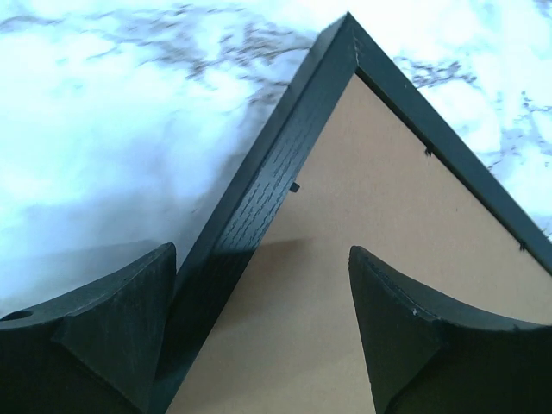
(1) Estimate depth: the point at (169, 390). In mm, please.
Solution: 139mm
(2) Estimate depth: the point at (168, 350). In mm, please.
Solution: 134mm
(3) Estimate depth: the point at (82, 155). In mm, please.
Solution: 136mm
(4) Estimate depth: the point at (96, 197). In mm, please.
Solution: 139mm
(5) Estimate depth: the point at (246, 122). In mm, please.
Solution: 167mm
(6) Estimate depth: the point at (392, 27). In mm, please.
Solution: 204mm
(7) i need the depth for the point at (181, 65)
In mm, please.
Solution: 151mm
